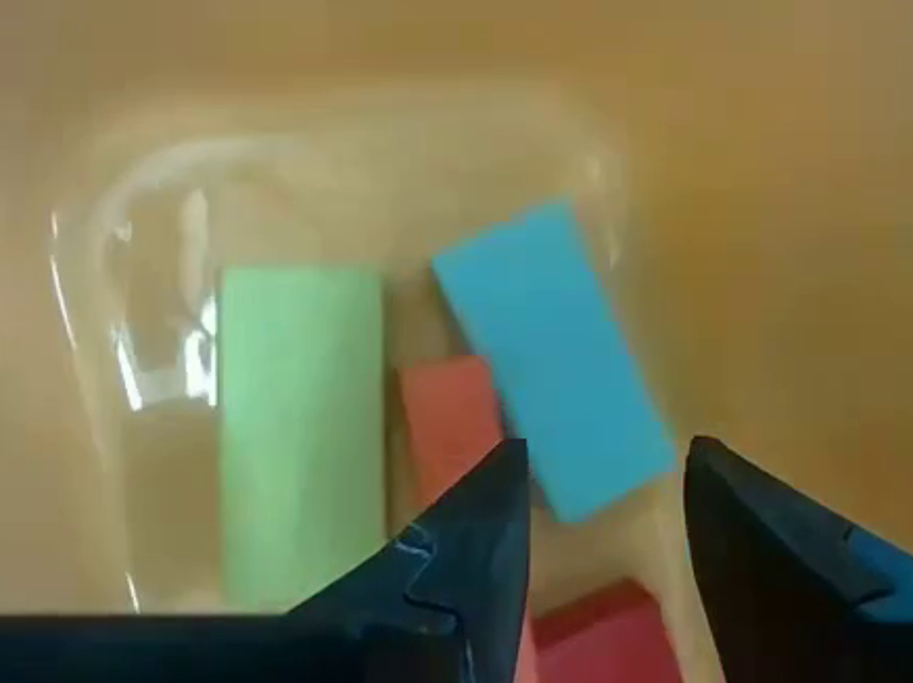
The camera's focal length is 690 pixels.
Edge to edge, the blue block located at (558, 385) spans 2.5 cm.
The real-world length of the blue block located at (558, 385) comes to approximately 5.4 cm.
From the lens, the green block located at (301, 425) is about 11.7 cm away.
